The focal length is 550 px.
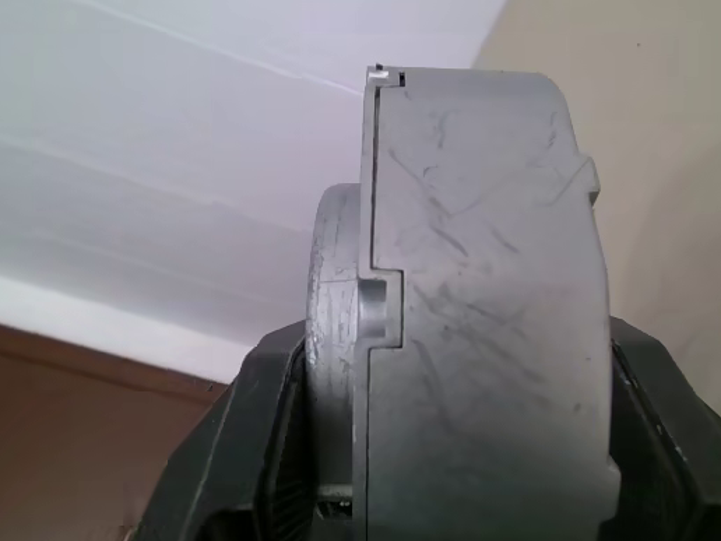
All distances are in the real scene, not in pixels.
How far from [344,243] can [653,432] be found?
1.88 inches

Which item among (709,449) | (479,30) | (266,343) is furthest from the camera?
(479,30)

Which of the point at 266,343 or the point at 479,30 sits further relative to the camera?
the point at 479,30

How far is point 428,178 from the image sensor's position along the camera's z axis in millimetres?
75

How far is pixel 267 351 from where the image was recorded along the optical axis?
80 millimetres

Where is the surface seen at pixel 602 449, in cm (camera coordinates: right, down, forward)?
(2.9, 2.1, 6.2)

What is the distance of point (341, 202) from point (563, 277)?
0.038 m

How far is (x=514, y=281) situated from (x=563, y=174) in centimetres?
1.9

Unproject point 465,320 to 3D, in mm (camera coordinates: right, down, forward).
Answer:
(13, 6, 66)

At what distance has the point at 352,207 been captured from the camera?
87 mm

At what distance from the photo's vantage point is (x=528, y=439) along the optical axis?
0.205 ft

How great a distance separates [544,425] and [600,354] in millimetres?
11

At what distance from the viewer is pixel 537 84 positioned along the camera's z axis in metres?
0.084

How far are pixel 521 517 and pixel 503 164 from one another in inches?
1.80

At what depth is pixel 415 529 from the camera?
65 millimetres

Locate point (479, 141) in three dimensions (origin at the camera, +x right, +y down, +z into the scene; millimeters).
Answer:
(17, -18, 78)

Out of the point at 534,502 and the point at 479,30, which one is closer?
the point at 534,502

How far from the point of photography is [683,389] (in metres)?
0.067

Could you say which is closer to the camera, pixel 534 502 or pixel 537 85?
pixel 534 502

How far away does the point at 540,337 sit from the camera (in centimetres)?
6.4

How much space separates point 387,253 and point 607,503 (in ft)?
0.130

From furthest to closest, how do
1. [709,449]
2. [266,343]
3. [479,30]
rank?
[479,30], [266,343], [709,449]

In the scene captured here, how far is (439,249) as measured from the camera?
0.227 ft
